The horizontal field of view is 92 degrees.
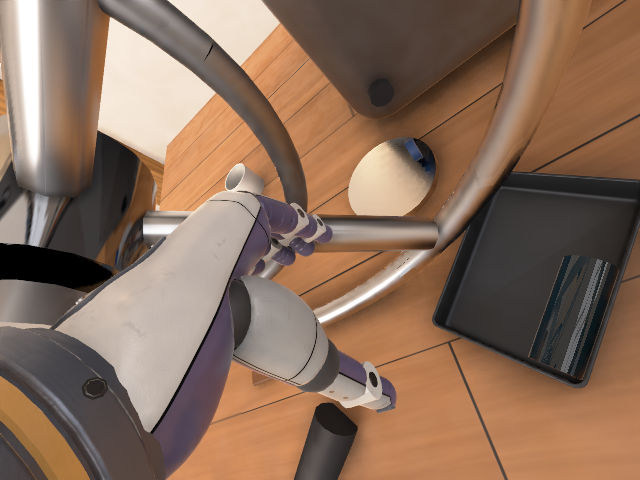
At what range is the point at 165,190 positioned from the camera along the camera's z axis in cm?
96.8

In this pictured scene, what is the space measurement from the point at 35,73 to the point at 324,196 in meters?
0.415

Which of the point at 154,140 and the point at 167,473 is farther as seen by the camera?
the point at 154,140

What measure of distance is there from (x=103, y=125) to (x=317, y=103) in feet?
6.590

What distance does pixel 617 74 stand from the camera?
1.014ft

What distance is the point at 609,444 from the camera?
0.230 metres

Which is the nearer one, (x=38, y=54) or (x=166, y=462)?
(x=166, y=462)

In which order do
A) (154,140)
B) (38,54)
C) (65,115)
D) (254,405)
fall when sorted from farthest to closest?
1. (154,140)
2. (254,405)
3. (65,115)
4. (38,54)

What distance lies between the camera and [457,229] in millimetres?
268

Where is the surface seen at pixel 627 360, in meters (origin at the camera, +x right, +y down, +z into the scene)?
(0.236, 0.093, 0.239)

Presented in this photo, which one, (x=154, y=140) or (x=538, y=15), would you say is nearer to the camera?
(x=538, y=15)

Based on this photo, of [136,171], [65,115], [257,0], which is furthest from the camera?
[257,0]

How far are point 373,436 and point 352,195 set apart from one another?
11.95 inches

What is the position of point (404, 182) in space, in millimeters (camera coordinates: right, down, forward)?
(111, -76, 408)

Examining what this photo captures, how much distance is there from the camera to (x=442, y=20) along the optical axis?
34.8 cm

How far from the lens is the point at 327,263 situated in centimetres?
45.9

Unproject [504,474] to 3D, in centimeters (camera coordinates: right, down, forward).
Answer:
(15.4, 19.6, 26.0)

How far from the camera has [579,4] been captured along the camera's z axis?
0.130 m

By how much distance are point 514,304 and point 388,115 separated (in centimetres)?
30.5

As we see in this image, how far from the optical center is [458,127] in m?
0.400

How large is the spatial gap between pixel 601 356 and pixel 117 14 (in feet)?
1.213

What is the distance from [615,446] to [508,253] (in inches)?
6.45

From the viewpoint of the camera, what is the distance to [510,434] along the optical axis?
267 mm
